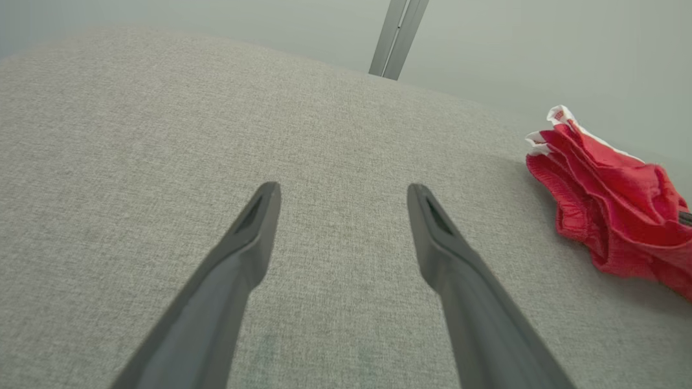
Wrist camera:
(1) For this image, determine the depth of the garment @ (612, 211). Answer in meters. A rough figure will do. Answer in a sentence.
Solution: The z-distance from the camera to the garment @ (612, 211) is 0.23 meters.
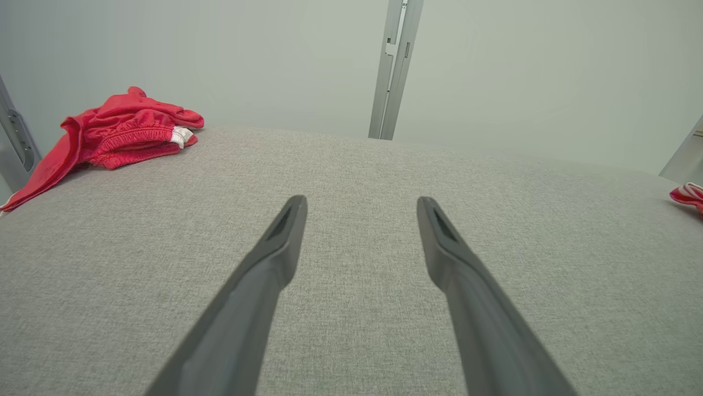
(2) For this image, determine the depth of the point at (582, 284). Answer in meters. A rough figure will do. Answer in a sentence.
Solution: The z-distance from the camera to the point at (582, 284) is 0.24 meters.
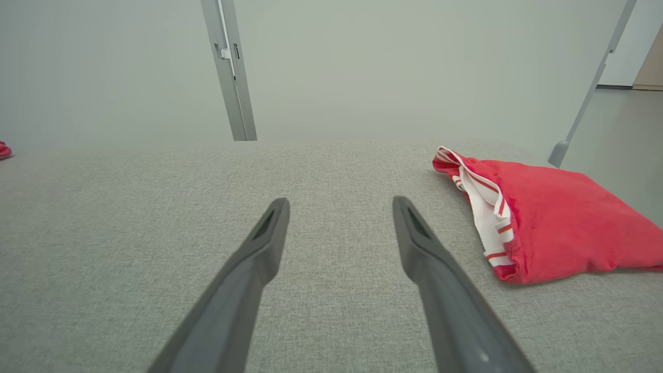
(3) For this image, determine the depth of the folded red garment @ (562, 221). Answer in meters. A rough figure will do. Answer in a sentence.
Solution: The z-distance from the camera to the folded red garment @ (562, 221) is 0.24 meters.
